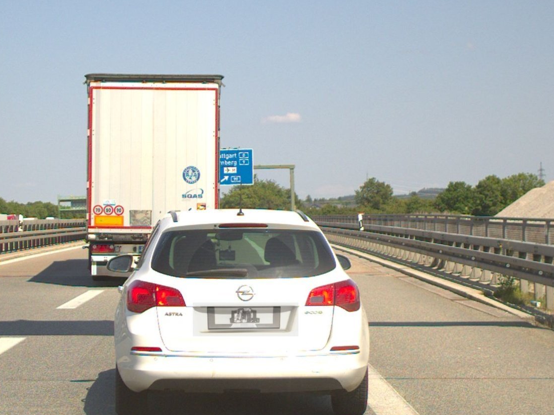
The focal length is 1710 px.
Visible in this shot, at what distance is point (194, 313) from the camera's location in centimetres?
1062

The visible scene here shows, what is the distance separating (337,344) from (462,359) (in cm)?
611

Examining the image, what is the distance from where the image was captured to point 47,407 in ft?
41.4

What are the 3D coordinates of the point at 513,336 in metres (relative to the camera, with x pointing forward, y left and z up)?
(19.33, -2.66, -1.45)

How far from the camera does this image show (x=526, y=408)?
12.7 m

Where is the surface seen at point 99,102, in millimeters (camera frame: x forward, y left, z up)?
(31576, 3292, 1937)

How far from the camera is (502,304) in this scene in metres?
25.6

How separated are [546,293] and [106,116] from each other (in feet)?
30.5

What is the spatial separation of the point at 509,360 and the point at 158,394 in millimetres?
6753

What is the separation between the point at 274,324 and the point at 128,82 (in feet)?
70.7

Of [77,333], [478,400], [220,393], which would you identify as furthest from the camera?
[77,333]

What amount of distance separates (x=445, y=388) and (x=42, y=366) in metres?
4.04

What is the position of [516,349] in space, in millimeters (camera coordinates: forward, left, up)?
(17929, -2502, -1467)

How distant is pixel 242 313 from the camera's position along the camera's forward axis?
10.6 m

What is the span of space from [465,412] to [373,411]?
4.48 ft

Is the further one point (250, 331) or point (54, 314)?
point (54, 314)

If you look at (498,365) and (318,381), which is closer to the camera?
(318,381)

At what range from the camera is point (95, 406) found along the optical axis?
41.6ft

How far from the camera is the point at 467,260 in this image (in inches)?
1463

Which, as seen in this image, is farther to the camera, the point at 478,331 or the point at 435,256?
the point at 435,256

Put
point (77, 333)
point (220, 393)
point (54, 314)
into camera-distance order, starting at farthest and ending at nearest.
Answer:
point (54, 314) → point (77, 333) → point (220, 393)

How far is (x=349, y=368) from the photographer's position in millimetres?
10606

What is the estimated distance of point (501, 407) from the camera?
12677 mm
